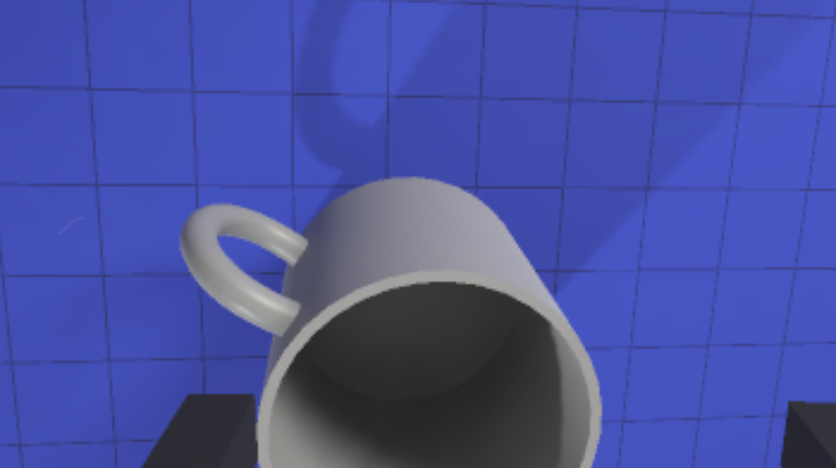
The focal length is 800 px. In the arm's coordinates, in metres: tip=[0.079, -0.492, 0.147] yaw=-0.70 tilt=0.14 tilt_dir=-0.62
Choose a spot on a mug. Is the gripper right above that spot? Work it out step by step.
Mug: pixel (409, 378)
Where the gripper would land: (415, 164)
Gap right in the picture: about -0.003 m
Gap up in the picture: about -0.083 m
Picture right, in the arm's axes = (cos(yaw), sin(yaw)) = (cos(-0.70), sin(-0.70)) = (0.765, -0.644)
Picture up, in the arm's axes = (-sin(yaw), cos(yaw)) = (0.644, 0.765)
Move = gap right * picture right + gap up * picture up = -0.003 * (0.765, -0.644) + (-0.083) * (0.644, 0.765) = (-0.056, -0.062) m
New position = tip + move = (0.079, -0.492) + (-0.056, -0.062) = (0.023, -0.554) m
Distance to move = sqrt((-0.056)^2 + (-0.062)^2) = 0.084 m
Lined up (within 0.02 m)? 0.084 >= 0.02, so no
